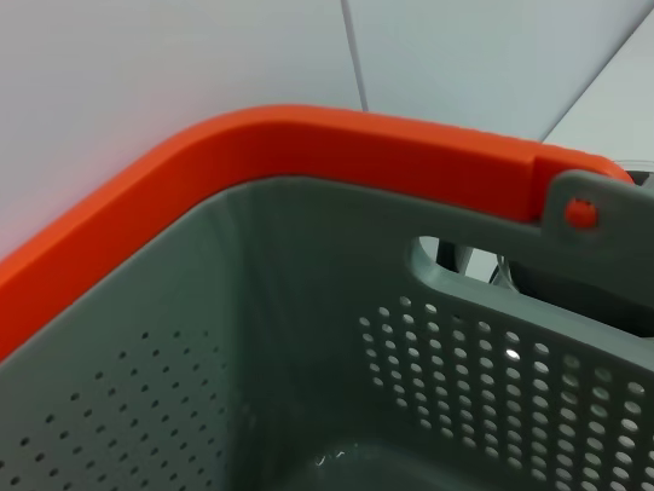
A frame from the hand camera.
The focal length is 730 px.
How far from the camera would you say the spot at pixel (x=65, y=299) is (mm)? That's 223 millimeters.
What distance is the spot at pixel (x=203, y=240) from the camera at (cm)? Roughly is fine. Somewhere near 25 centimeters.
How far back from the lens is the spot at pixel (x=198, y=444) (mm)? Looks like 297 millimeters.
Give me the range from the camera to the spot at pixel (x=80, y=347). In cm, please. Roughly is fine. The depth is 23 centimeters.
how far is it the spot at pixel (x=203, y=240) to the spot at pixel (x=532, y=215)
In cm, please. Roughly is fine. The distance is about 11 centimeters.
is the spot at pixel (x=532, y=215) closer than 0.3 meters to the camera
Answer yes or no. Yes
